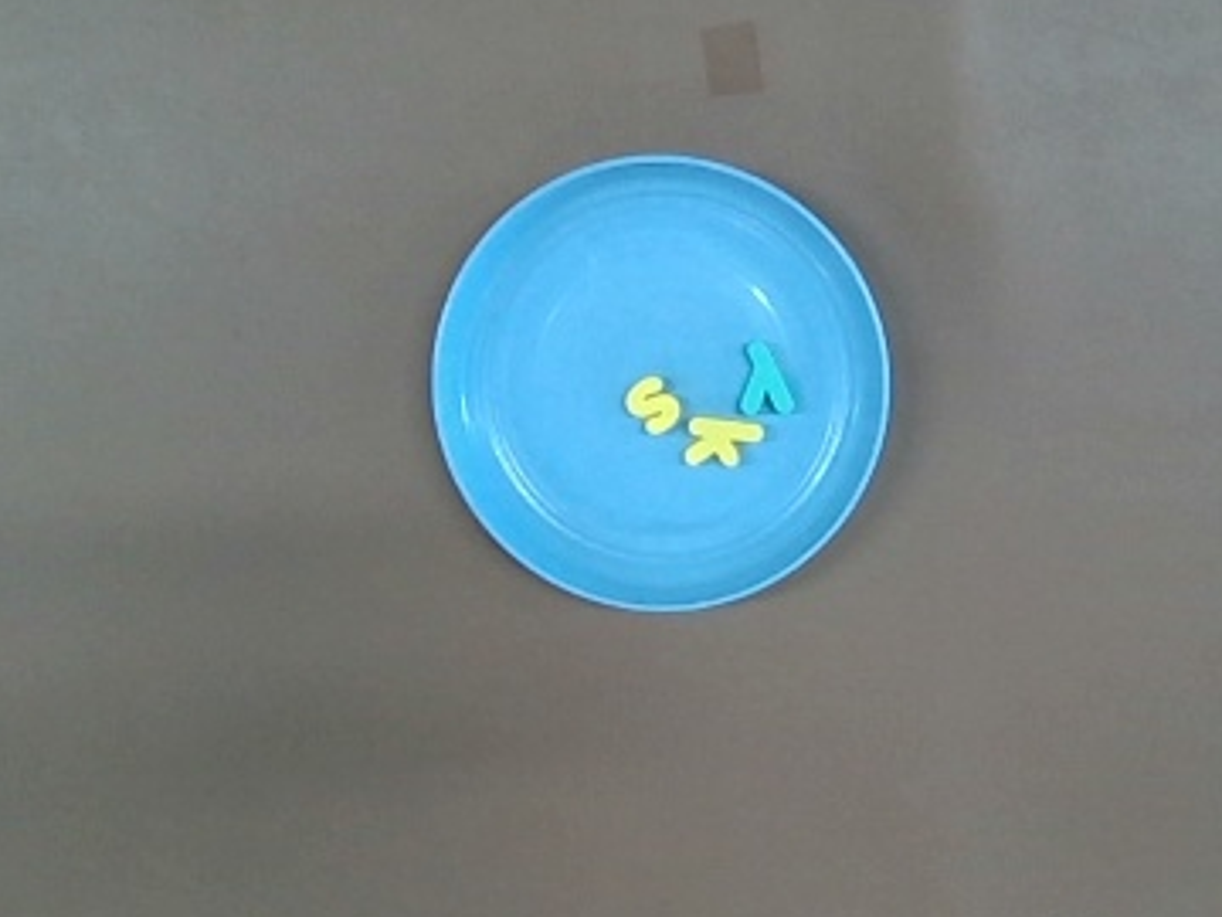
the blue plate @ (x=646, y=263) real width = 20 cm
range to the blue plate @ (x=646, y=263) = 58 cm
